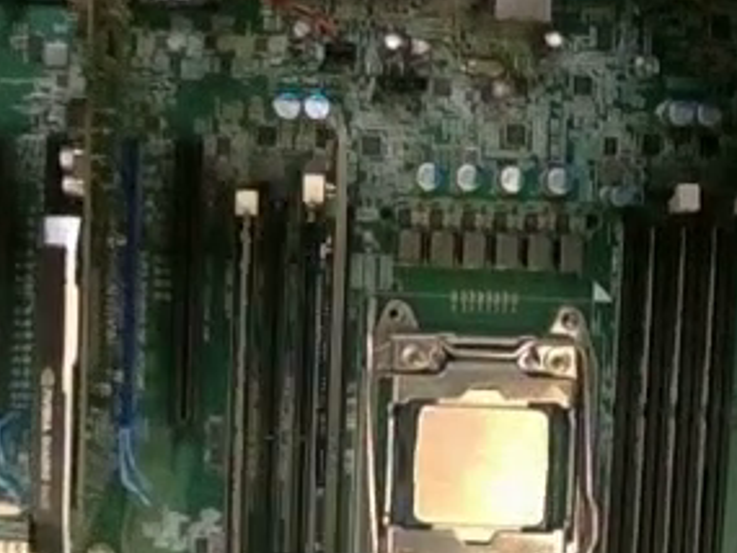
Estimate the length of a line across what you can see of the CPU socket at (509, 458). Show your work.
True size ≈ 6.9 cm
Edges: (371, 458), (585, 458)
Apparent size = 585 - 371 = 214 px
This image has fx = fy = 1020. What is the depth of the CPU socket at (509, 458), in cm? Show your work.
Depth = focal length * true size / apparent size = 1020 * 6.9 / 214 = 32.9 cm
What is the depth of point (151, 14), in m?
0.325
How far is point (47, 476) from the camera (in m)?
0.261
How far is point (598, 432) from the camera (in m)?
0.331
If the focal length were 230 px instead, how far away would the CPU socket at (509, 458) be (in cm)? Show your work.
Depth = focal length * true size / apparent size = 230 * 6.9 / 214 = 7.4 cm
